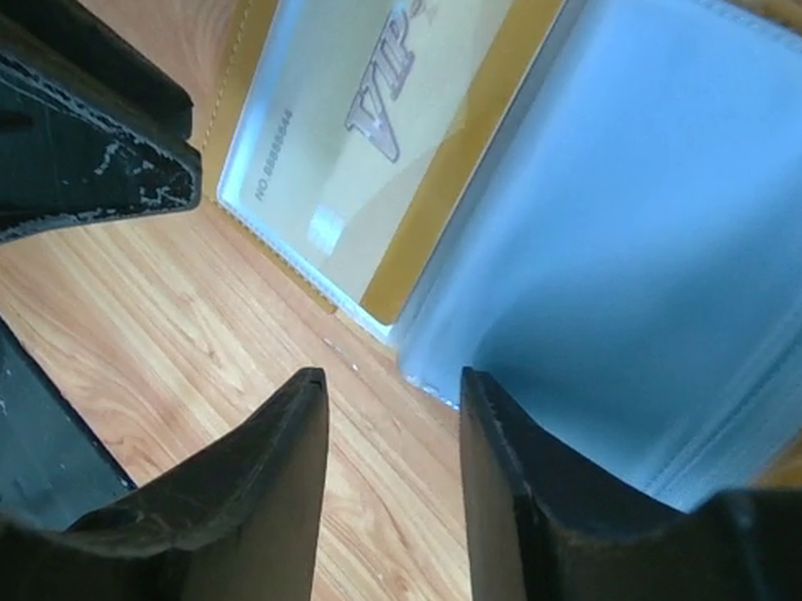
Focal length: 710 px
Lateral offset, tool tip to the card holder at pixel <633, 194>?
Answer:
1.9 inches to the right
How much further along its pointing direction must the tool tip go to reach the level of the card holder at pixel <633, 194>?
Answer:
About 0.4 inches
